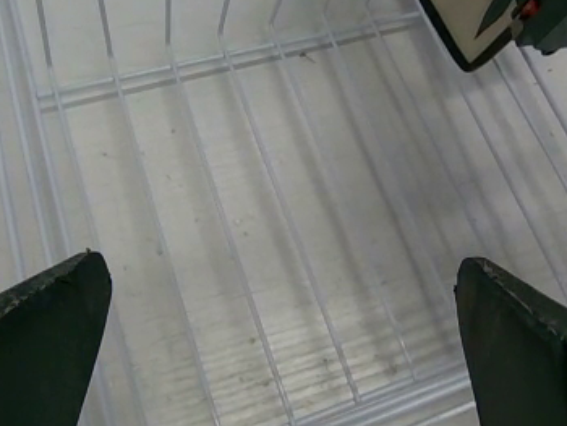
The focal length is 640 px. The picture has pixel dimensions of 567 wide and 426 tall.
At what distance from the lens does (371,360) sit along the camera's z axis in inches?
12.13

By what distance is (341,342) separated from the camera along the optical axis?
310 millimetres

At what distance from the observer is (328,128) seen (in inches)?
13.79

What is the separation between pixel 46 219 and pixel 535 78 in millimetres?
289

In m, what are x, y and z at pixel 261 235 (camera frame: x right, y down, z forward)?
(-0.011, 0.011, 0.324)

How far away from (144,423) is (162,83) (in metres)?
0.176

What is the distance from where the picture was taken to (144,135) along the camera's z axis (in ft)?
1.106

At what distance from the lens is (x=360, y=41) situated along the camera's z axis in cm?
37.4

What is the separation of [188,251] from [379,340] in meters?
0.104

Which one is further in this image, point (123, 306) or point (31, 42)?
point (31, 42)

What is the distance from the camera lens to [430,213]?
1.113 feet

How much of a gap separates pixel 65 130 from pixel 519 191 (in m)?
0.246

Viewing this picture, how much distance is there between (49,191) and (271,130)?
11.8cm

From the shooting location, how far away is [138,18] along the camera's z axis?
361mm

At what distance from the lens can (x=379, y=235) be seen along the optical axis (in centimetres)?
33.1

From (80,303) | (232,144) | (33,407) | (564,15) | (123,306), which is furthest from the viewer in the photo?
(232,144)

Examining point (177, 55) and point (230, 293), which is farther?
point (177, 55)

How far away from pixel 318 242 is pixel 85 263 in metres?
0.197

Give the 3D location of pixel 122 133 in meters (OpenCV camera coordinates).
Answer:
(-0.084, -0.042, 0.336)

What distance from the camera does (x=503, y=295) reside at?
0.114 m

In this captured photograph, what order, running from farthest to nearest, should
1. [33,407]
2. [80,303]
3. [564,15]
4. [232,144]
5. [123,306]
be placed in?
[232,144], [123,306], [564,15], [80,303], [33,407]

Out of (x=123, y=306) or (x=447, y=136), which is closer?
(x=123, y=306)

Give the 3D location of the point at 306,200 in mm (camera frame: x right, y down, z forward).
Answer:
(13, -7, 334)
